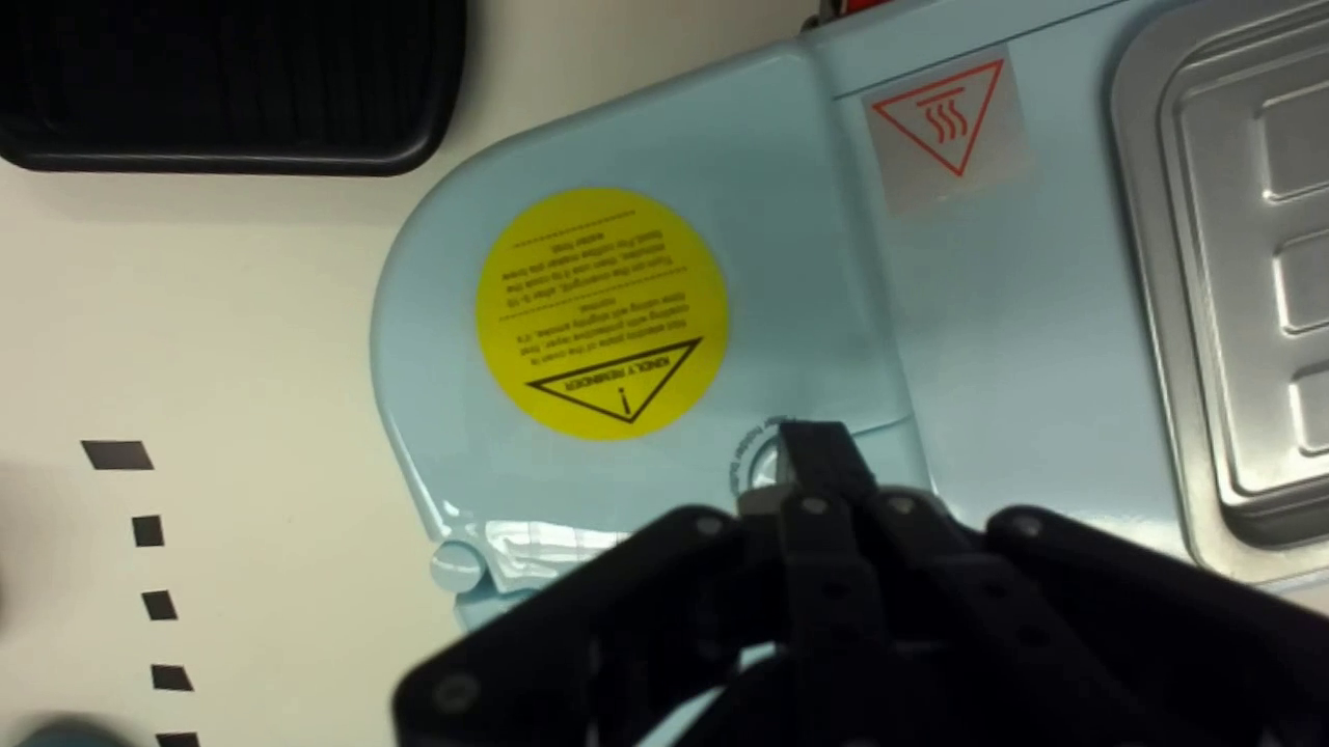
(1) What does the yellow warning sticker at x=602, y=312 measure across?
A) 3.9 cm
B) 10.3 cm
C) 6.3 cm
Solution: C)
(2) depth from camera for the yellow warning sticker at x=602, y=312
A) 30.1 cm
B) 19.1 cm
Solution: B)
